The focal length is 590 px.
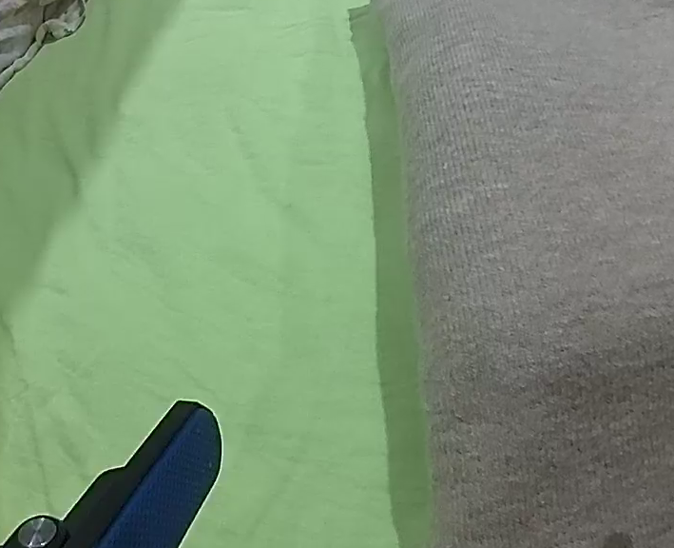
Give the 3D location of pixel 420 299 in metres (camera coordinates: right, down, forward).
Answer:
(0.024, 0.007, 0.172)

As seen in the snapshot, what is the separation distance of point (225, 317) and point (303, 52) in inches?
6.69

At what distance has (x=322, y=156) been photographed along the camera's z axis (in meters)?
0.28

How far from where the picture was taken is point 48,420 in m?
0.23

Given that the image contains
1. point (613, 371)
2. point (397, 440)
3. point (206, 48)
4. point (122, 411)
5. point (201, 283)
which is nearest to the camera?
point (613, 371)

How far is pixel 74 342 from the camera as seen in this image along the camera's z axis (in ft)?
0.83

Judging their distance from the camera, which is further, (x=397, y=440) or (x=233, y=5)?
(x=233, y=5)

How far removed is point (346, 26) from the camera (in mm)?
333

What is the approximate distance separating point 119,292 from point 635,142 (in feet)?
0.75

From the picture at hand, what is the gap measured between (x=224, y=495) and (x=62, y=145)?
246 millimetres

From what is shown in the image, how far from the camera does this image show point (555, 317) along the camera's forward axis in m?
0.15

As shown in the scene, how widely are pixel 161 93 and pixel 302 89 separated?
3.74 inches

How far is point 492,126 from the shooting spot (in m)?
0.19

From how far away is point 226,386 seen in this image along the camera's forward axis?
227 mm

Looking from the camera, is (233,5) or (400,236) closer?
(400,236)

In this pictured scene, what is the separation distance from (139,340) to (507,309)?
0.536 feet

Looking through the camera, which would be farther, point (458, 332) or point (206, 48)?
point (206, 48)

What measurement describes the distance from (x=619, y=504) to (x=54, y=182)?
0.33m

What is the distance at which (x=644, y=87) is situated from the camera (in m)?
0.20

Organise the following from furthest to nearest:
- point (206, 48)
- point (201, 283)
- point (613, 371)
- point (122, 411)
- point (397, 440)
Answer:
point (206, 48) → point (201, 283) → point (122, 411) → point (397, 440) → point (613, 371)

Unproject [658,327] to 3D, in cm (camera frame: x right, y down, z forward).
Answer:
(8.7, 1.6, 14.3)

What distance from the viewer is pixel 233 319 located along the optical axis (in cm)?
24.3

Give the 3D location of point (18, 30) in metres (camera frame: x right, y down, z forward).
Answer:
(-0.269, -0.185, 0.398)
